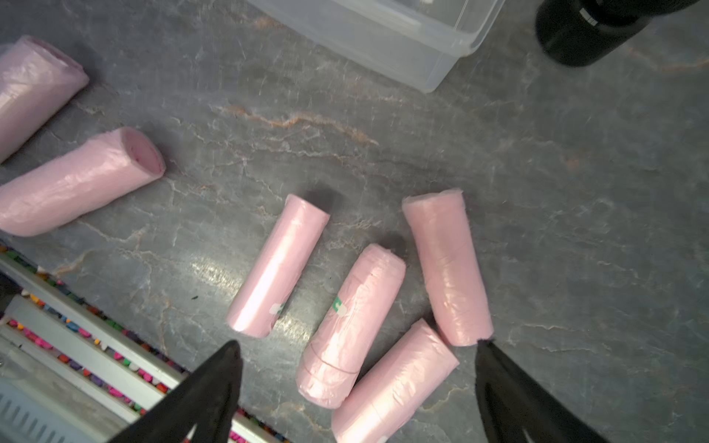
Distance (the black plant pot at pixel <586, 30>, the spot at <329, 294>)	35.5 centimetres
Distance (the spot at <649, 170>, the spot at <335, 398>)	41.5 centimetres
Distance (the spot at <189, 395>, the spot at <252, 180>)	22.9 centimetres
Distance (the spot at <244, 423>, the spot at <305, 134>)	29.3 centimetres
